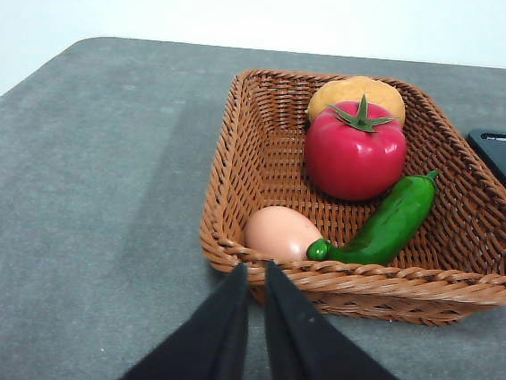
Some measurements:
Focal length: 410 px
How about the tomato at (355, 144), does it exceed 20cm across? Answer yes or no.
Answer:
no
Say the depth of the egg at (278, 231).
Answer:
Somewhere near 24.5cm.
